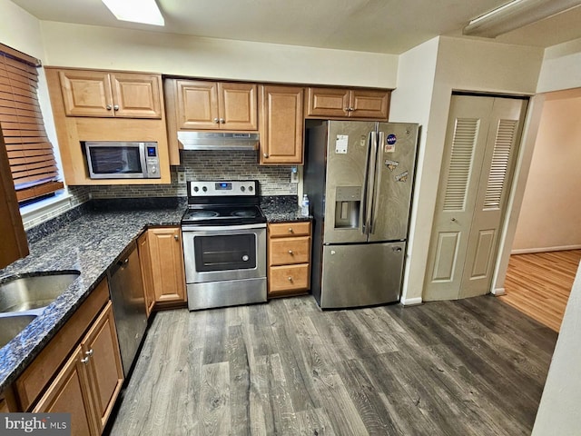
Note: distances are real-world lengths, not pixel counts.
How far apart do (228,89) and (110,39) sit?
95cm

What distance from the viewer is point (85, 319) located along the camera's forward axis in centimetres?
130

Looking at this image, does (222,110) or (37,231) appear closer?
(37,231)

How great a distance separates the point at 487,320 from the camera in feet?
8.46

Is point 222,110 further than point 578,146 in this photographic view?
No

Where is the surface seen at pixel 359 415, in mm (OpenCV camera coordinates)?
(406, 1169, 1650)

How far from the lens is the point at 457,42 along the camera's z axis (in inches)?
88.9

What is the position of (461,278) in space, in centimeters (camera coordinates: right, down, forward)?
(178, 63, 290)

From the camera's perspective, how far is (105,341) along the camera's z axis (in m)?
1.51

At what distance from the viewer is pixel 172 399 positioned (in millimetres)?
1732

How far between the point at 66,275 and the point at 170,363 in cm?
96

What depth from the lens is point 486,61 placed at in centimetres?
235

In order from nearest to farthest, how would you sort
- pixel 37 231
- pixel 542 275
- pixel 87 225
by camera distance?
pixel 37 231 < pixel 87 225 < pixel 542 275

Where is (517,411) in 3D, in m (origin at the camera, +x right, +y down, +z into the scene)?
(1.38, 1.17, 1.69)

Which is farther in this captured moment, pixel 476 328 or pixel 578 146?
pixel 578 146

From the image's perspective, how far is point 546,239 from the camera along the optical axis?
4254 mm

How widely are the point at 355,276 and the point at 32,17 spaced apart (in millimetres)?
3256

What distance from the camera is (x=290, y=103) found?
8.59 feet

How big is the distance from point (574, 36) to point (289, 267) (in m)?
3.01

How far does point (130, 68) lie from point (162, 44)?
12.8 inches

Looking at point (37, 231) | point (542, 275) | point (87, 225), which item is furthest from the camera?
point (542, 275)

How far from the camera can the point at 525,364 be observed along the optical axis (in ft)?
6.71

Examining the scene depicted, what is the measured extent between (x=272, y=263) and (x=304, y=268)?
34cm
